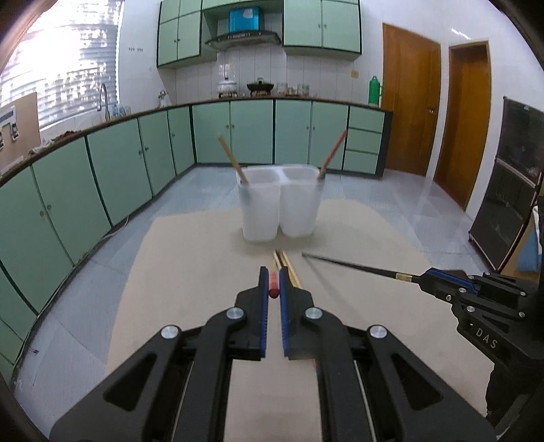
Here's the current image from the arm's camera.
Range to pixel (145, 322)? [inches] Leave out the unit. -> 9.0
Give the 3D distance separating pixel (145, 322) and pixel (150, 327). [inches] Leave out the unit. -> 0.5
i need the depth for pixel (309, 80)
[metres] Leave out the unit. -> 2.017
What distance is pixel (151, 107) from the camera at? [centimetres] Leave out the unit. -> 186.7
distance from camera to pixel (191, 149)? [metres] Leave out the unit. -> 2.144
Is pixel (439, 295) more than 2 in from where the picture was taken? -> Yep
